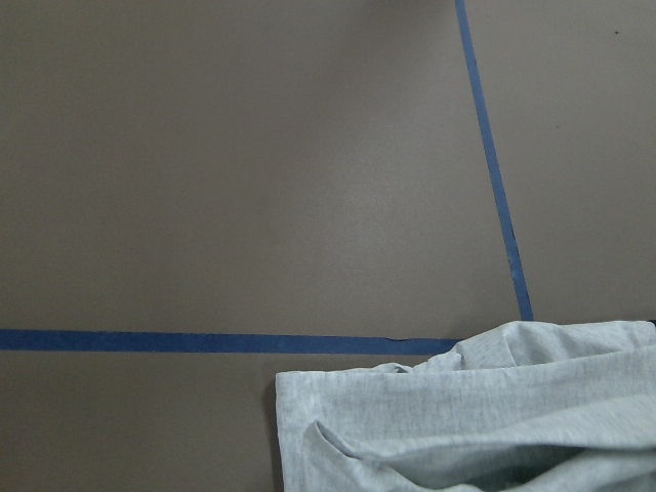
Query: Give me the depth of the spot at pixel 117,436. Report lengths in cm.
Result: I'd estimate 22.3 cm.
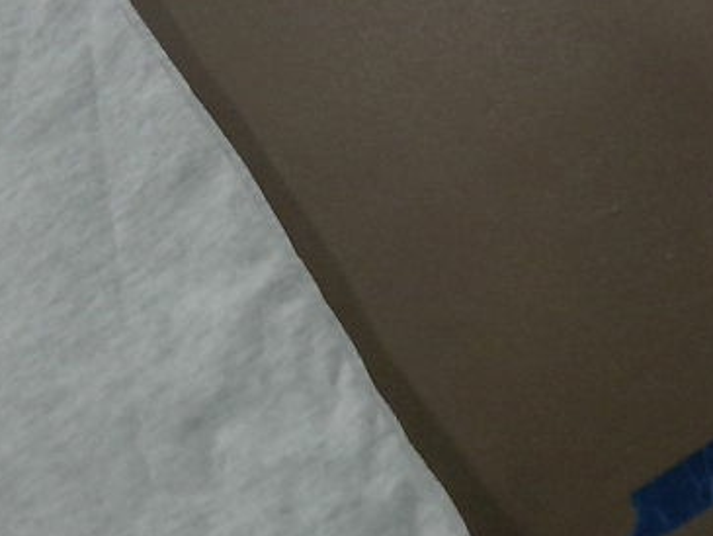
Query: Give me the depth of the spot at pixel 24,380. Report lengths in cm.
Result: I'd estimate 23.2 cm.
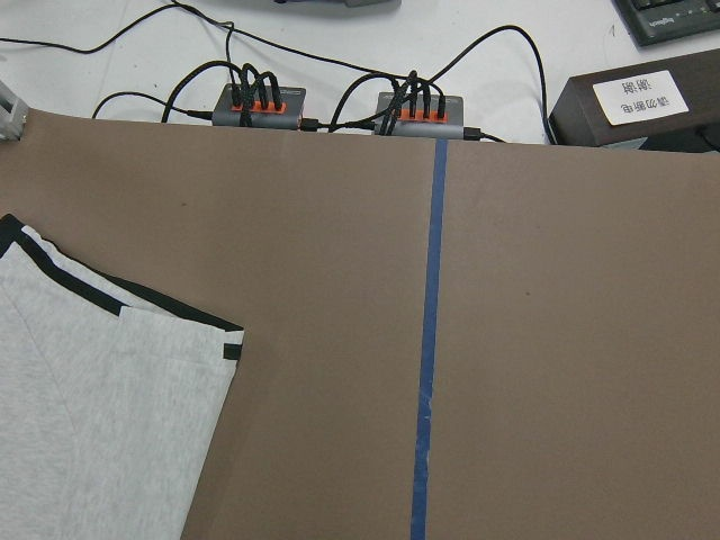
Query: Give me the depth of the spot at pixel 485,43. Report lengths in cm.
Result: I'd estimate 61.7 cm.
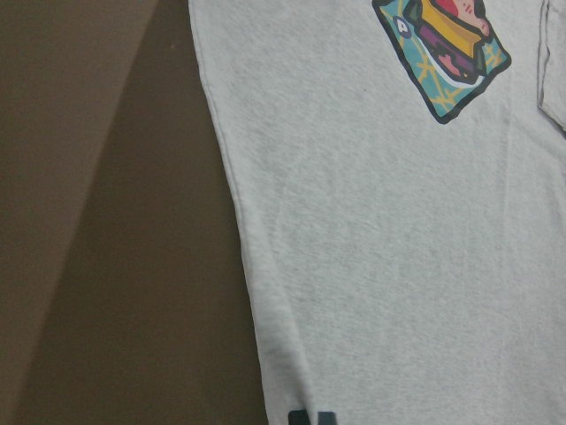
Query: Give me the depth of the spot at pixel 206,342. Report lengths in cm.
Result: I'd estimate 25.0 cm.
